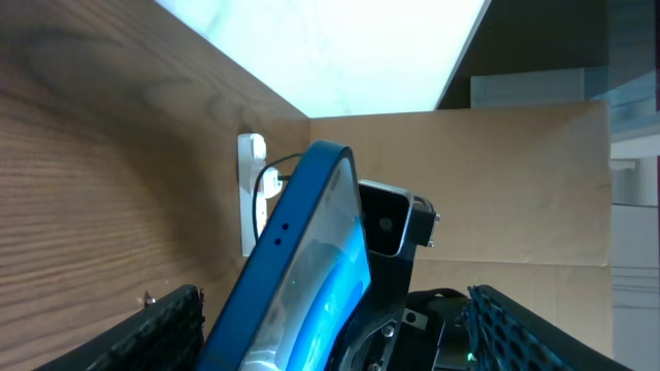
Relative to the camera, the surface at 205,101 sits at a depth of 46.2 cm.
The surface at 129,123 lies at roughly 32.6 cm from the camera.
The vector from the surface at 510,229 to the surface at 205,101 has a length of 77.0 cm.
